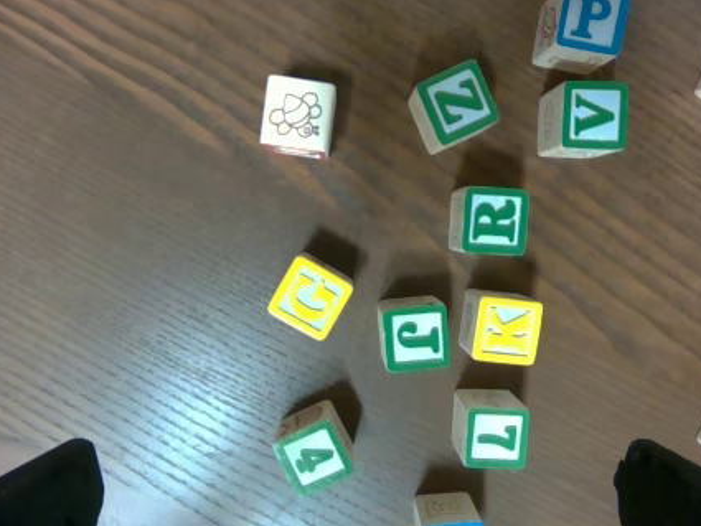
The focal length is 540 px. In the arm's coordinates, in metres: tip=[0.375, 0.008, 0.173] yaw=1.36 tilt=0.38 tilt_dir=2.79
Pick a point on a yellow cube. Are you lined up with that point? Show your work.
Yellow cube: pixel (312, 292)
Spot straight below the gripper: (334, 330)
Offset right in the picture ≈ -0.011 m
Offset up in the picture ≈ 0.017 m
Picture right, in the arm's axes = (cos(yaw), sin(yaw)) = (cos(1.36), sin(1.36)) = (0.209, 0.978)
Picture up, in the arm's axes = (-sin(yaw), cos(yaw)) = (-0.978, 0.209)
Move = offset right × picture right + offset up × picture up = -0.011 × (0.209, 0.978) + 0.017 × (-0.978, 0.209) = (-0.019, -0.007) m
New position = tip + move = (0.375, 0.008) + (-0.019, -0.007) = (0.356, 0.001) m
Distance to move = √((-0.019)² + (-0.007)²) = 0.02025 m
Lined up (within 0.02 m)? 0.02025 ≥ 0.02, so no
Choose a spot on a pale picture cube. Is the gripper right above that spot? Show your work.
Pale picture cube: pixel (302, 99)
Spot straight below the gripper: (334, 330)
Offset right in the picture ≈ -0.015 m
Offset up in the picture ≈ 0.103 m
Picture right, in the arm's axes = (cos(yaw), sin(yaw)) = (cos(1.36), sin(1.36)) = (0.209, 0.978)
Picture up, in the arm's axes = (-sin(yaw), cos(yaw)) = (-0.978, 0.209)
Move = offset right × picture right + offset up × picture up = -0.015 × (0.209, 0.978) + 0.103 × (-0.978, 0.209) = (-0.104, 0.007) m
New position = tip + move = (0.375, 0.008) + (-0.104, 0.007) = (0.271, 0.015) m
Distance to move = √((-0.104)² + 0.007²) = 0.104 m
Lined up (within 0.02 m)? 0.104 ≥ 0.02, so no
